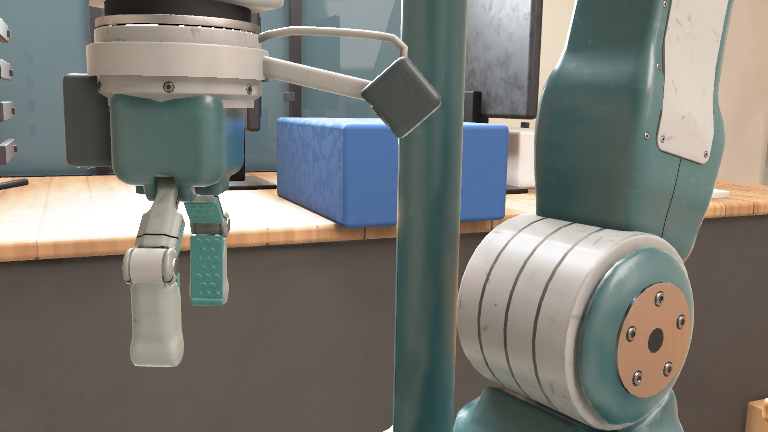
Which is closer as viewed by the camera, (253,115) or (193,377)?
(193,377)

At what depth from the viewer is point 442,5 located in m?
0.544

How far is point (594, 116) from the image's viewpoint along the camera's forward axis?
0.421 m

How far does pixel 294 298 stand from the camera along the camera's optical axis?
62.79 inches

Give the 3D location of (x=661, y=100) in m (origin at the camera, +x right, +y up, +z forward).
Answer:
(0.156, 0.065, 0.406)

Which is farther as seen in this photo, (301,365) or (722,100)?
(722,100)

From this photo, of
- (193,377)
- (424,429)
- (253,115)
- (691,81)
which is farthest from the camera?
(253,115)

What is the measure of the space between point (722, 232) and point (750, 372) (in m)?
0.481

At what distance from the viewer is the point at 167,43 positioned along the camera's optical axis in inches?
10.03

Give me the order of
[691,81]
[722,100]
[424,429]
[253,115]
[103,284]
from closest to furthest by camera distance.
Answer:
1. [691,81]
2. [424,429]
3. [103,284]
4. [253,115]
5. [722,100]

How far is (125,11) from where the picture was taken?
26.2cm

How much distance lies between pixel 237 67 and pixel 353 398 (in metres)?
1.502

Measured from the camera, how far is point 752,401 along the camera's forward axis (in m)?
2.248

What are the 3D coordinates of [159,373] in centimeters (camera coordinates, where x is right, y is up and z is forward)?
(-46.8, -32.8, 150.1)

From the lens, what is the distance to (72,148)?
10.96 inches

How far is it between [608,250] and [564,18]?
3.156 metres

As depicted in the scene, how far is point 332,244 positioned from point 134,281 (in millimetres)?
1361

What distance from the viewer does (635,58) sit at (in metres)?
0.409

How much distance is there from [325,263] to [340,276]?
0.159 ft

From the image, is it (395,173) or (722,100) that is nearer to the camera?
(395,173)

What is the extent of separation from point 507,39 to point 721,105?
87.62 inches

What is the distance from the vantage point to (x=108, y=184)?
222.9cm

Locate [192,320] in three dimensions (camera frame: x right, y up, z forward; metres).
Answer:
(-0.402, -0.219, 1.512)
